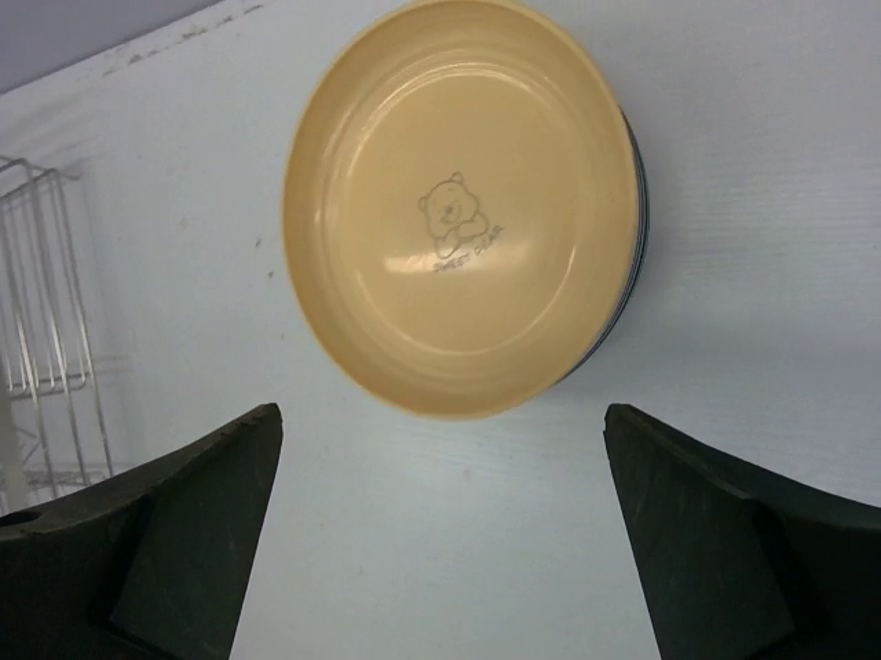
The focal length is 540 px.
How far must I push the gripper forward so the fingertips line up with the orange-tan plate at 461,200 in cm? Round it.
About 14 cm, forward only.
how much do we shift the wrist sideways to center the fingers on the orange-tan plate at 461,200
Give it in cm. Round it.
For the orange-tan plate at 461,200: 1 cm right.
